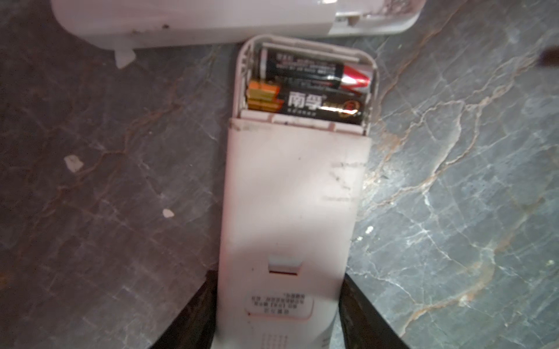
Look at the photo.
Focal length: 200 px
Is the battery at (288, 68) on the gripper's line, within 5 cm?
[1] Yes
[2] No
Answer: 2
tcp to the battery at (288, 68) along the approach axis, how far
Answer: 1.6 cm.
